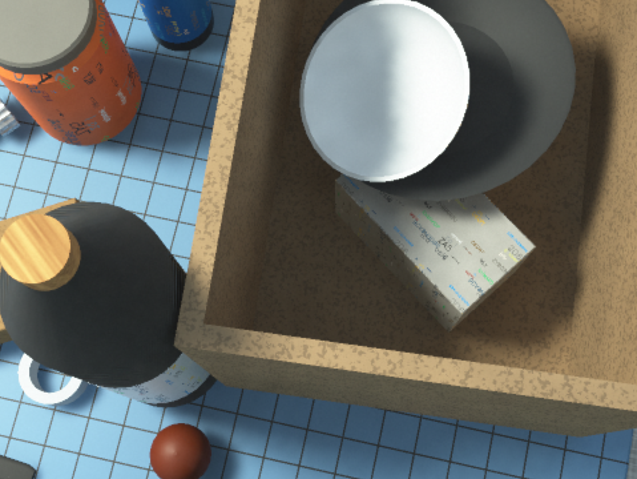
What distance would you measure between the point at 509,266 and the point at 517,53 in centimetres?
14.7

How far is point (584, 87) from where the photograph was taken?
2.404 feet

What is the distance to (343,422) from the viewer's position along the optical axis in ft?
2.217

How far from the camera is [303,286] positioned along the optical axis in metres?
0.698

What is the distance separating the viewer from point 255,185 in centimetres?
60.3

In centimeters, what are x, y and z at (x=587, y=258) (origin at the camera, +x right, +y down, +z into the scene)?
(19.3, 1.4, 66.9)

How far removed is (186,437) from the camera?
2.093 feet

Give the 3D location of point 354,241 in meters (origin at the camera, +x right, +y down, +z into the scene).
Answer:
(0.027, 0.002, 0.706)

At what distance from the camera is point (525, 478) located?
663 millimetres

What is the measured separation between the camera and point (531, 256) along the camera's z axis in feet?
2.297

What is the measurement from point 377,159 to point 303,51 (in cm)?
16.9

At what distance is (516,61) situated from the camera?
0.638m

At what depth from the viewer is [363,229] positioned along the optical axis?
0.672m

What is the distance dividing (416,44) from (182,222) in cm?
22.9

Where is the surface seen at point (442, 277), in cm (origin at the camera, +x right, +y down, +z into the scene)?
(8.2, 2.5, 61.6)
